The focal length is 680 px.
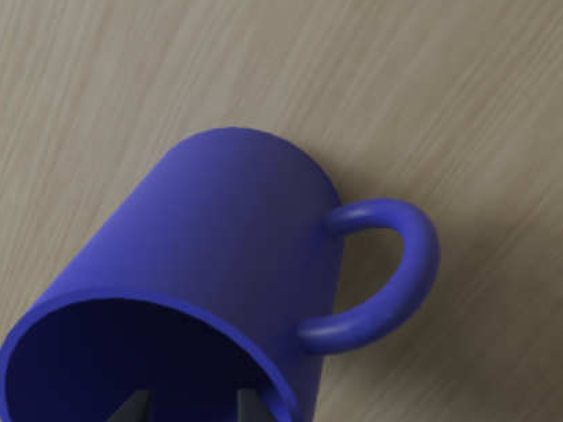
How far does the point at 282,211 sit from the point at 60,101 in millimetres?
109

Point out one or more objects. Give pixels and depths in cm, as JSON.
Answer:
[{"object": "mug", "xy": [223, 265], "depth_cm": 17.1}]

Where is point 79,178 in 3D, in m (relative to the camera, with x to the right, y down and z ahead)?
(-0.082, -0.013, 0.275)

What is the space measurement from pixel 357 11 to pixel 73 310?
0.14 m

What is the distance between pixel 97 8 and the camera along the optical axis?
0.24 meters

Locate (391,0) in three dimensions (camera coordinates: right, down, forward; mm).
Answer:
(36, -69, 226)

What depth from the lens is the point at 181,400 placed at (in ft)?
0.77

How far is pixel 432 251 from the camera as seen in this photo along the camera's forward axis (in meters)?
0.19

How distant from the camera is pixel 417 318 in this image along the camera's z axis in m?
0.28

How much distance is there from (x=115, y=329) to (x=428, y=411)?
0.463 feet

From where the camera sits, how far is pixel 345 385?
29.8 cm

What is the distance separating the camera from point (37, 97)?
0.26 meters

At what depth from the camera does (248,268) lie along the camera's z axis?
0.17 meters

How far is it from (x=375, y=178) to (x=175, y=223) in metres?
0.10

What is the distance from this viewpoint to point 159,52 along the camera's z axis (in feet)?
0.81
